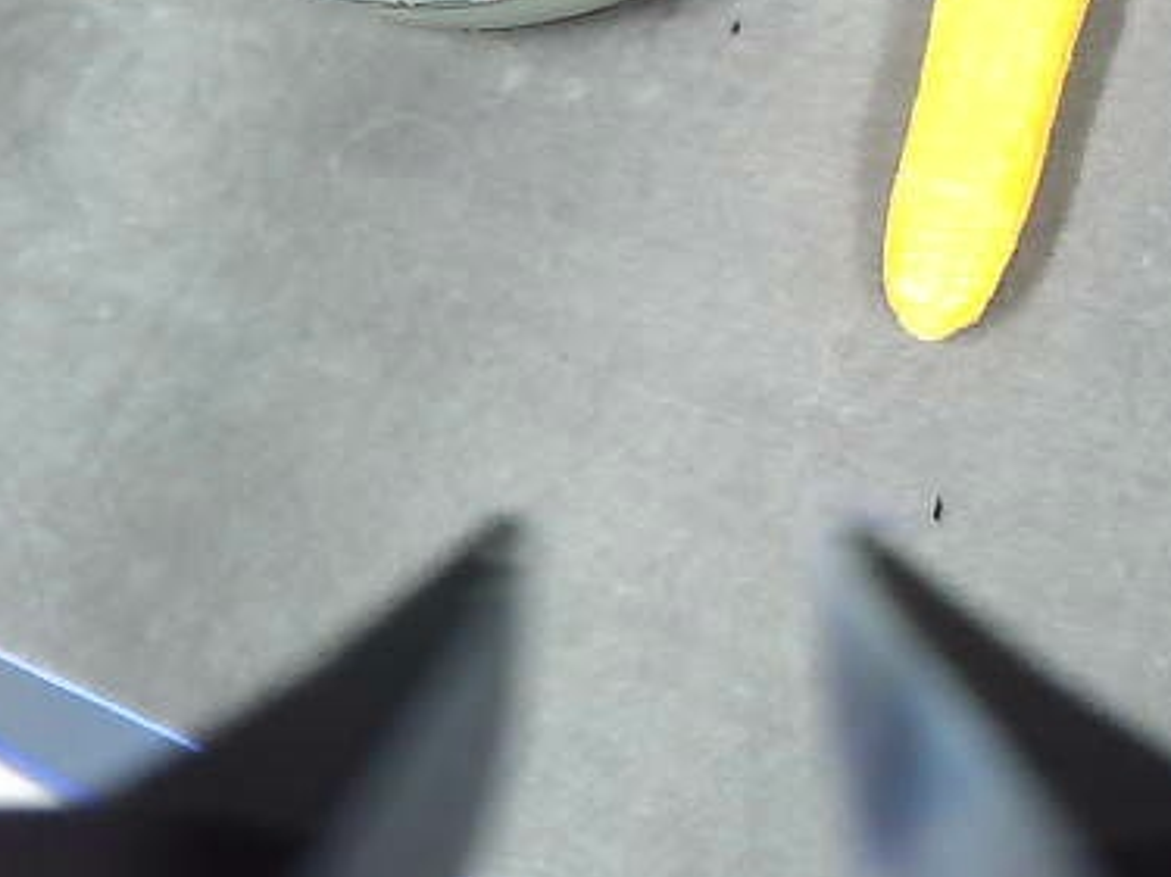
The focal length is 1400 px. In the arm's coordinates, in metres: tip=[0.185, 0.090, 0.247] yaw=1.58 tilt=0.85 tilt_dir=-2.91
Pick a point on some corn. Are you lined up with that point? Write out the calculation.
Corn: pixel (988, 148)
Where the gripper would land if lowered straight down: (918, 801)
Gap right in the image ≈ 0.031 m
Gap up in the image ≈ 0.157 m
Image right, in the arm's axes = (cos(yaw), sin(yaw)) = (cos(1.58), sin(1.58)) = (-0.009, 1.000)
Image up, in the arm's axes = (-sin(yaw), cos(yaw)) = (-1.000, -0.009)
Move = gap right · image right + gap up · image up = 0.031 · (-0.009, 1.000) + 0.157 · (-1.000, -0.009) = (-0.157, 0.030) m
New position = tip + move = (0.185, 0.090) + (-0.157, 0.030) = (0.028, 0.120) m
Length of the move = √((-0.157)² + 0.030²) = 0.160 m
Lined up (within 0.02 m)? 0.160 ≥ 0.02, so no
